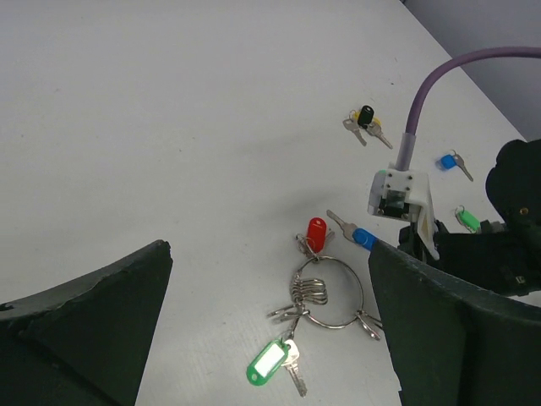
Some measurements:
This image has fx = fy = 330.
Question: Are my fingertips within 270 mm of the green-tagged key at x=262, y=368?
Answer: yes

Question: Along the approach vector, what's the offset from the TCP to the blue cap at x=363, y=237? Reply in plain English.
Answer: The axial distance from the jaws to the blue cap at x=363, y=237 is 157 mm.

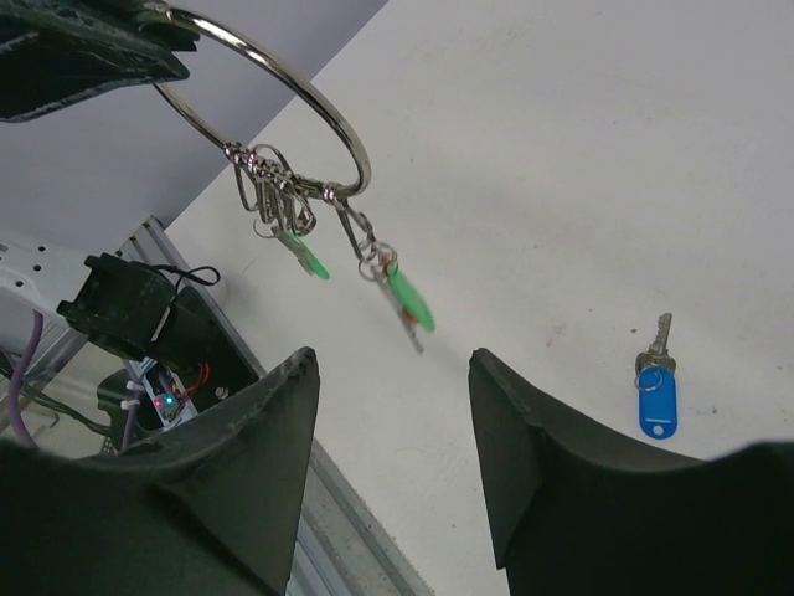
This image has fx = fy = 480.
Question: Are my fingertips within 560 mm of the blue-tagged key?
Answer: yes

